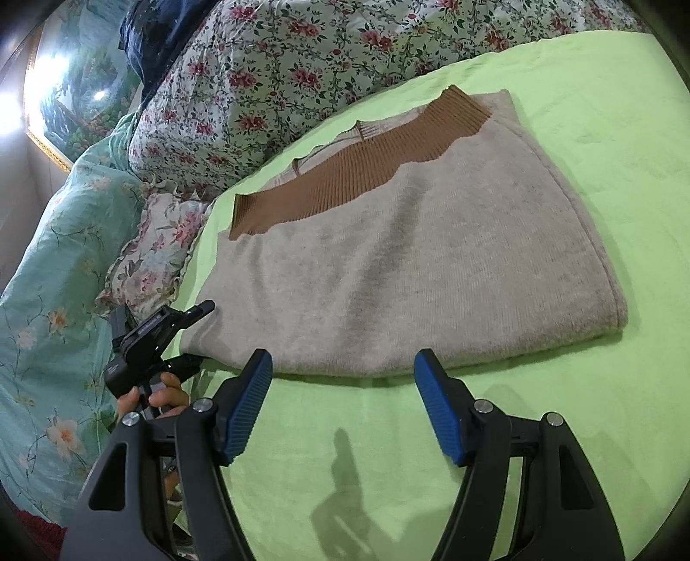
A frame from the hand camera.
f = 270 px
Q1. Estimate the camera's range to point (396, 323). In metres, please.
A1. 0.180

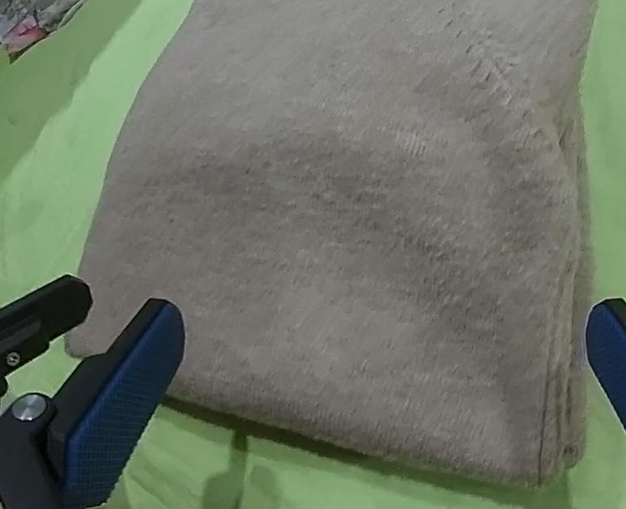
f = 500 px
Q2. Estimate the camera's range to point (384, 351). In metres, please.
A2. 0.166

